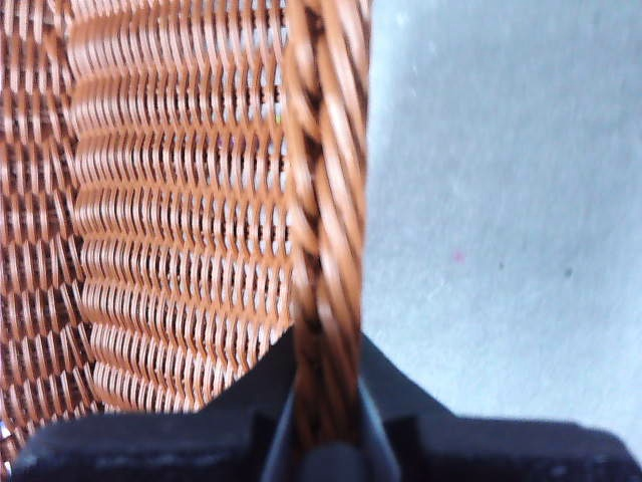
How far away does the wicker basket at (x=182, y=232) sit from the point where this was shot? Use a full sentence.
Measured from the camera, the wicker basket at (x=182, y=232) is 18.6 cm away.
If you measured from the camera, would the surface at (x=421, y=192) or the surface at (x=245, y=188) be closer? Use a full sentence.
The nearer to the camera, of the surface at (x=421, y=192) and the surface at (x=245, y=188), is the surface at (x=245, y=188).
Does the gap between the lens and the surface at (x=560, y=171) exceed 20 cm? (yes/no)
yes
For the log: distance between the surface at (x=494, y=330) and the surface at (x=332, y=115)? Use a full sentence.
The distance from the surface at (x=494, y=330) to the surface at (x=332, y=115) is 35.6 cm.
How far back from the lens is the surface at (x=317, y=402)? Tell me briefly.
The surface at (x=317, y=402) is at a depth of 9.1 cm.
does the surface at (x=494, y=330) exceed 30 cm in distance from the camera
(yes/no)
yes
